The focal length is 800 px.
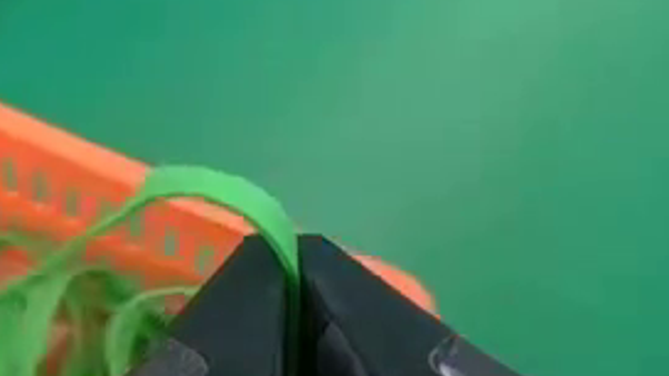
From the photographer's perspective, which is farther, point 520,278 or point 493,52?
point 493,52

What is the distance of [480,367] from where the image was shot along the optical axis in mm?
72

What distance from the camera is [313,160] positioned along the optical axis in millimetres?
215

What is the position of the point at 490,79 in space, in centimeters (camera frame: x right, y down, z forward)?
(4.3, -3.1, 23.3)

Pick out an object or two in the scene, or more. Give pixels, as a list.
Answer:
- green rubber band [202, 192]

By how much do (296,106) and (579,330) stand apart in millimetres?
91

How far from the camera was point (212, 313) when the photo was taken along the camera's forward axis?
79 mm

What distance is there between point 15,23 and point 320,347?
0.559ft

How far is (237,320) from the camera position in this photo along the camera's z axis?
0.078 meters

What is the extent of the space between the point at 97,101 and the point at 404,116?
0.085 m

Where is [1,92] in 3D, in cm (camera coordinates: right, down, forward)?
(-9.1, -2.6, 20.7)

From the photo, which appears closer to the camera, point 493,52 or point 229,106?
point 229,106

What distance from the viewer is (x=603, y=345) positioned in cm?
21.1

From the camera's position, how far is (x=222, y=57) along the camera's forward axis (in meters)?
0.222

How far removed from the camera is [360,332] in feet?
0.256

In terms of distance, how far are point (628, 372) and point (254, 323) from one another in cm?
15.6

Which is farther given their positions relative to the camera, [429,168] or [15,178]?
[429,168]

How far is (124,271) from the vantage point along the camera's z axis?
6.61 inches
